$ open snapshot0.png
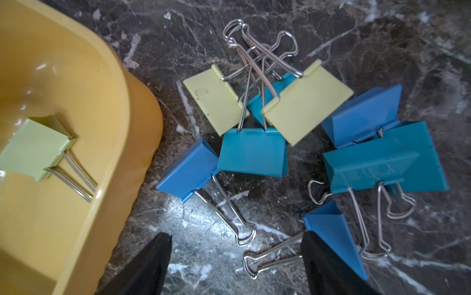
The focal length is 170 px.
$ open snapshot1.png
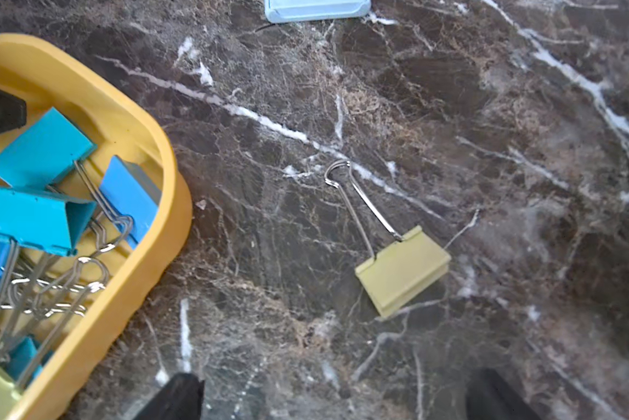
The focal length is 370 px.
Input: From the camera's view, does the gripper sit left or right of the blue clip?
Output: right
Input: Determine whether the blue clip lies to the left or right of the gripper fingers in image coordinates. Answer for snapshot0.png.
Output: right
